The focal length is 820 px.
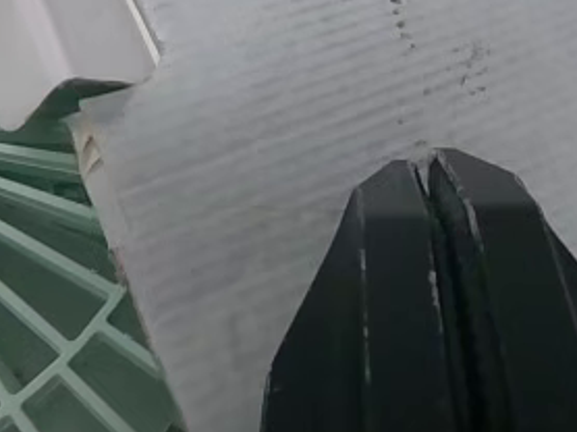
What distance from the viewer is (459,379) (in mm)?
69

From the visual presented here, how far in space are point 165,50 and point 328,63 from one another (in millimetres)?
22

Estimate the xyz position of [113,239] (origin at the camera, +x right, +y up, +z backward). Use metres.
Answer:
(-0.020, -0.003, -0.098)

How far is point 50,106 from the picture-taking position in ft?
0.342

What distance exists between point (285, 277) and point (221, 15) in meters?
0.039

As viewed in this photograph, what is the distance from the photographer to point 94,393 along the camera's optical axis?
0.346 feet

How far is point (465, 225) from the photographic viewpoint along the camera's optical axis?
76mm

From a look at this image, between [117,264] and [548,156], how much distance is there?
0.190 feet

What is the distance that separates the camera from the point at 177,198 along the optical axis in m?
0.101

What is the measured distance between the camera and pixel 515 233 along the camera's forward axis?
0.074 m

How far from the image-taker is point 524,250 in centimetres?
7.2

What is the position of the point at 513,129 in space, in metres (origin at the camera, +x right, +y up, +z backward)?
(0.031, 0.012, -0.109)

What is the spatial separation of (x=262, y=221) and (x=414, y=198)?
0.024 m

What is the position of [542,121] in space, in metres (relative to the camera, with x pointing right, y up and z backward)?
(0.035, 0.013, -0.110)

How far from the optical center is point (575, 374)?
63 mm

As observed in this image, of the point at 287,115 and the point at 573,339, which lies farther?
the point at 287,115

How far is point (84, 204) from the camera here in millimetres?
114

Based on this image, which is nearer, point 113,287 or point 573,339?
point 573,339

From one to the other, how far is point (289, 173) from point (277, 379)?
0.130 feet

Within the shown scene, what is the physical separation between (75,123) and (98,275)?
21mm
